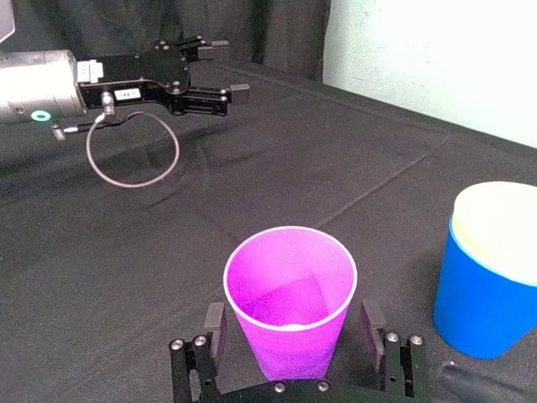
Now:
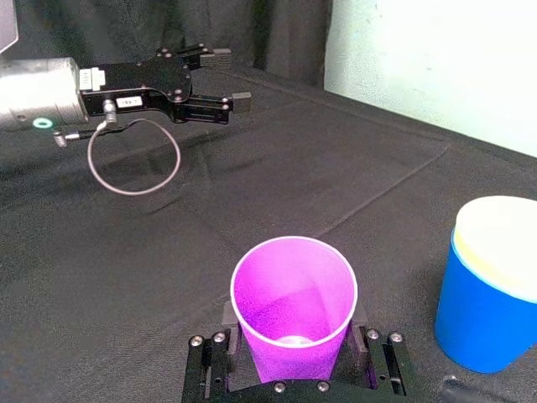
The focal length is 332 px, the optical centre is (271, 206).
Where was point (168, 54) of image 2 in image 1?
[166, 47]
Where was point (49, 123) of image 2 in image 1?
[47, 116]
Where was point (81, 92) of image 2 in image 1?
[79, 85]
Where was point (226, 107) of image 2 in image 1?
[224, 98]
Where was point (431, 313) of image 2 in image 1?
[430, 301]
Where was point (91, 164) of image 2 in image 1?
[90, 157]
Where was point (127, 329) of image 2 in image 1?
[128, 319]
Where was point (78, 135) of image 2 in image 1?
[76, 128]
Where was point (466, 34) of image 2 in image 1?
[466, 25]
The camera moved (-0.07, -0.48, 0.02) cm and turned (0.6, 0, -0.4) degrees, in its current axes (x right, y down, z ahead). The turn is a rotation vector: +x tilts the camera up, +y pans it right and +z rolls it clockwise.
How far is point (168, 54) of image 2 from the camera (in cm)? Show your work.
In image 1: (166, 47)
Lens distortion: small
With the camera's turn undone = (166, 47) rotated by (-0.6, 0, 0.4) degrees = (168, 51)
Disparity in y = 51 − 54 = -3 px, too small to triangulate
Depth ≈ 32.6 cm
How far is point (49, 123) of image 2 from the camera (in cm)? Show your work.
In image 1: (47, 116)
Lens distortion: small
With the camera's turn undone = (47, 116) rotated by (-0.6, 0, 0.4) degrees = (48, 118)
Disparity in y = 118 − 123 = -5 px, too small to triangulate
Depth ≈ 28.6 cm
